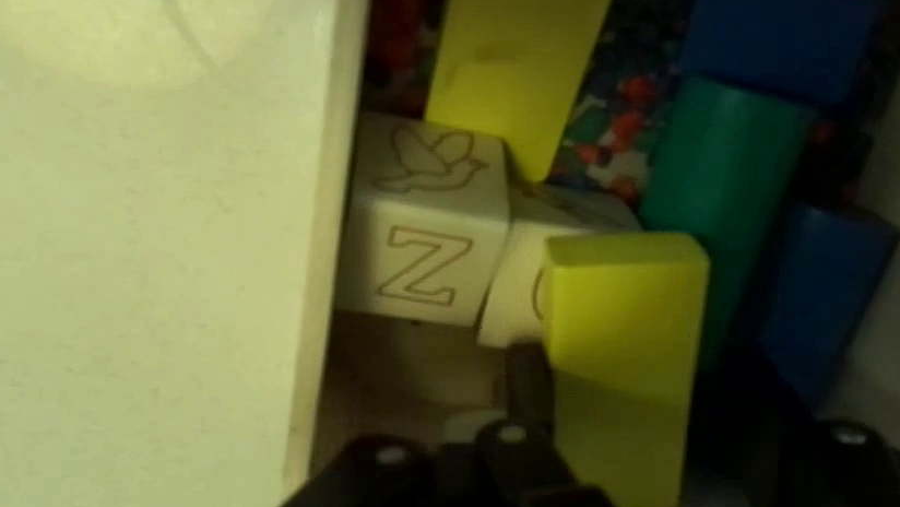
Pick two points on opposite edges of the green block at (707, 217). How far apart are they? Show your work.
Physical span ~ 2.7 cm
Opposite edges: (643, 191), (763, 241)
Apparent span = sqrt((763 - 643)**2 + (241 - 191)**2) = 130 px
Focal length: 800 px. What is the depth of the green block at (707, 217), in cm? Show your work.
Distance = focal length * physical span / apparent span = 800 * 2.7 / 130 = 16.6 cm
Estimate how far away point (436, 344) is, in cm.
18.4
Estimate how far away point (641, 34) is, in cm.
17.1
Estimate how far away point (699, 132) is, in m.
0.16
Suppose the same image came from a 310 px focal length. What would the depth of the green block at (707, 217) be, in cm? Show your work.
Distance = focal length * physical span / apparent span = 310 * 2.7 / 130 = 6.4 cm
